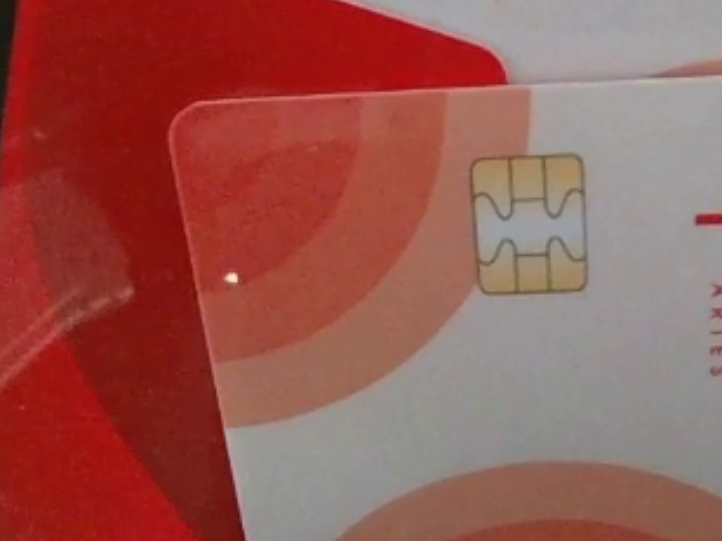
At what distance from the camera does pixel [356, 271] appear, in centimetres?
The camera is 8 centimetres from pixel [356, 271].
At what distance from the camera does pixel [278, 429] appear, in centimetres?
The camera is 9 centimetres from pixel [278, 429].
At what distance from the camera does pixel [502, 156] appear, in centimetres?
The camera is 8 centimetres from pixel [502, 156].
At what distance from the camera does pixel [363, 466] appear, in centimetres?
The camera is 9 centimetres from pixel [363, 466].
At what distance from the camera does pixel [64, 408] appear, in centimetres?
The camera is 9 centimetres from pixel [64, 408].
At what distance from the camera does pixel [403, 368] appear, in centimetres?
The camera is 9 centimetres from pixel [403, 368].
